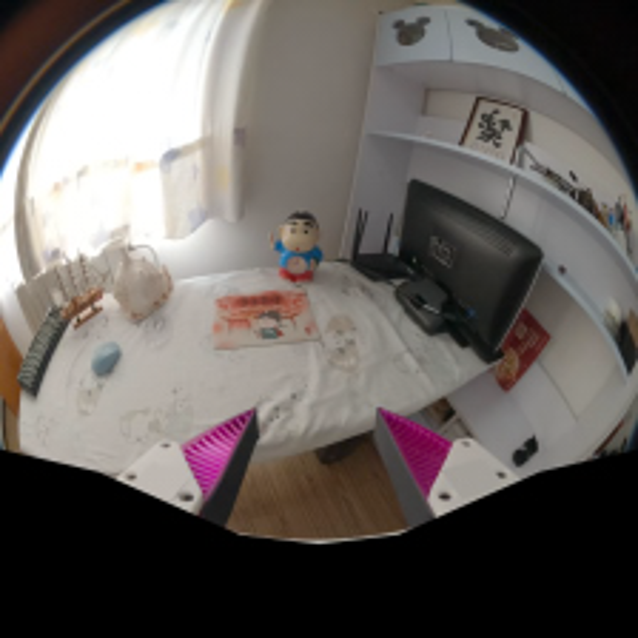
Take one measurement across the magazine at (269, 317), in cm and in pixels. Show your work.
Physical size ≈ 25.5 cm
Endpoints: (215, 323), (312, 314)
Size in the image = √((312 - 215)² + (323 - 314)²) = 97 px
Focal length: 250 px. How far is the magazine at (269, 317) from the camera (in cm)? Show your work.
Depth = focal length · physical size / size in the image = 250 · 25.5 / 97 = 65.7 cm
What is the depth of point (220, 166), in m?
0.69
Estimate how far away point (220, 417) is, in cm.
41.0
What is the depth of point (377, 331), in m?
0.66
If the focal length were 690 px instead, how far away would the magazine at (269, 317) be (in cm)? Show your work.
Depth = focal length · physical size / size in the image = 690 · 25.5 / 97 = 181.4 cm
